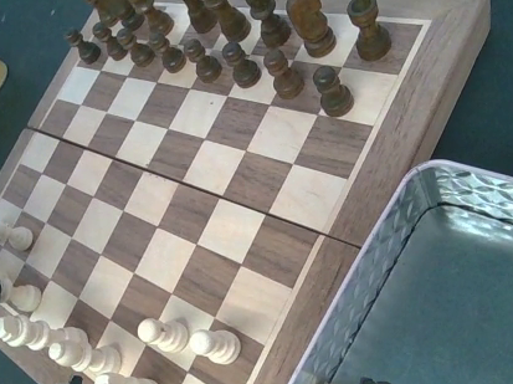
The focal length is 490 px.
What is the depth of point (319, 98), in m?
0.255
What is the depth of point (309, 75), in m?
0.263
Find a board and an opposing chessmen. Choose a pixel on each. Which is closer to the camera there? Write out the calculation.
Board: at (205, 223), depth ≈ 26.4 cm
Opposing chessmen: at (304, 5), depth ≈ 23.8 cm
Comparison: 23.8 < 26.4
Answer: opposing chessmen
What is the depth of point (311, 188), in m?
0.239
